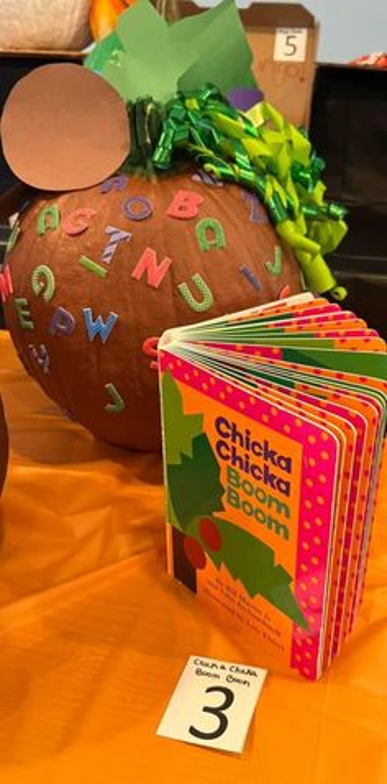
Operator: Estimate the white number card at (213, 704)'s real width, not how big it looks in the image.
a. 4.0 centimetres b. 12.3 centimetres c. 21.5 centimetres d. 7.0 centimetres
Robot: d.
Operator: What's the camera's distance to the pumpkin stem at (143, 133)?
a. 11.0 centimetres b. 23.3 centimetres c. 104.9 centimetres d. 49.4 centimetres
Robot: c.
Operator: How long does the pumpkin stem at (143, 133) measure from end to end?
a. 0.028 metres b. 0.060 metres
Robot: b.
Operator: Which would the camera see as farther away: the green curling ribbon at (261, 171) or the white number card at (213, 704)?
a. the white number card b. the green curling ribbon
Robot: b.
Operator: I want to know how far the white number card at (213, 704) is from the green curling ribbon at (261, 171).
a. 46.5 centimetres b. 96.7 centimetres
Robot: a.
